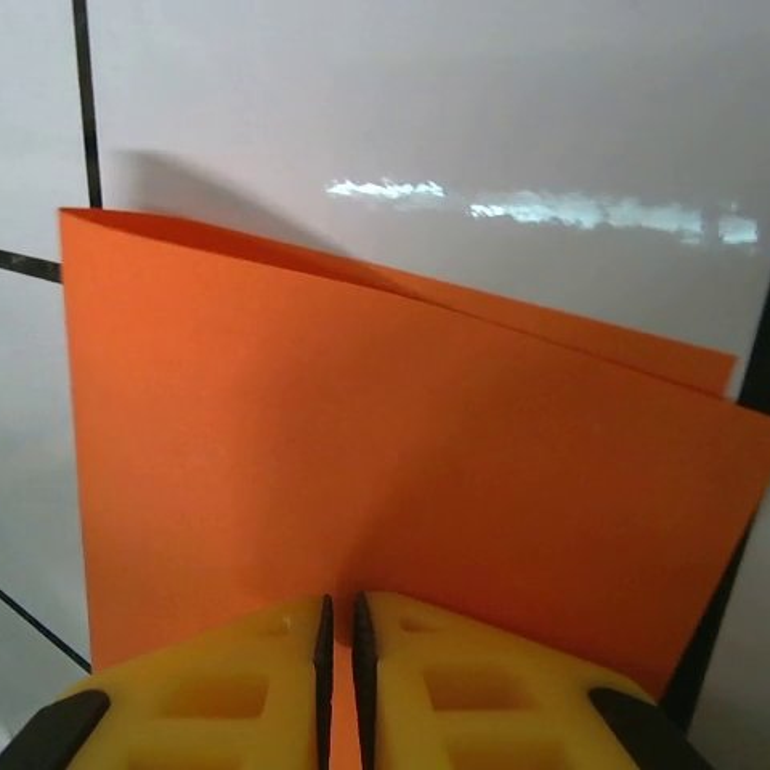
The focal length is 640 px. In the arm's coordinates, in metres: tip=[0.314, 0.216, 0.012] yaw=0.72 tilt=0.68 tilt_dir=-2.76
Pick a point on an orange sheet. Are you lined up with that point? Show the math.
Orange sheet: pixel (295, 432)
Where the gripper would land if lowered vertically: (347, 625)
Gap right in the picture: about -0.005 m
Gap up in the picture: about 0.029 m
Picture right, in the arm's axes = (cos(yaw), sin(yaw)) = (cos(0.72), sin(0.72)) = (0.752, 0.659)
Picture up, in the arm's axes = (-sin(yaw), cos(yaw)) = (-0.659, 0.752)
Move = gap right * picture right + gap up * picture up = -0.005 * (0.752, 0.659) + 0.029 * (-0.659, 0.752) = (-0.023, 0.019) m
Target = tip + move = (0.314, 0.216) + (-0.023, 0.019) = (0.291, 0.235) m
Length of the move = sqrt((-0.023)^2 + 0.019^2) = 0.030 m
Lined up (within 0.02 m)? 0.030 >= 0.02, so no
